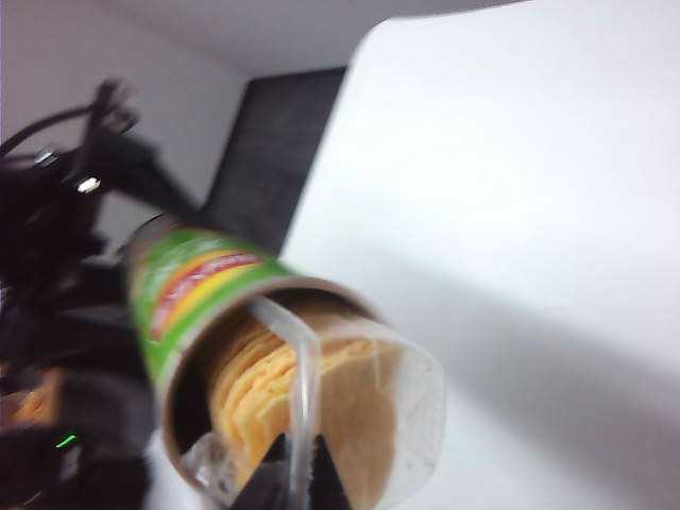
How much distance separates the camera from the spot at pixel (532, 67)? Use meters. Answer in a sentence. I'd estimate 0.357 m.
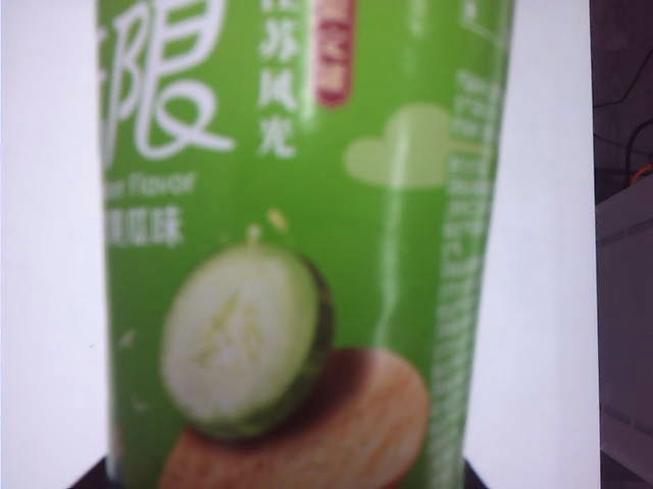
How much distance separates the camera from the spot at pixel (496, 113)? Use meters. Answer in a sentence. I'd estimate 0.291 m.
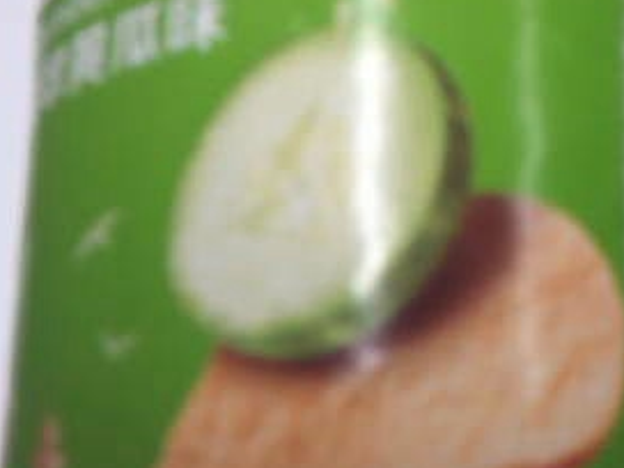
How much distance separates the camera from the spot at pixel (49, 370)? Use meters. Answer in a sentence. I'd estimate 0.079 m.
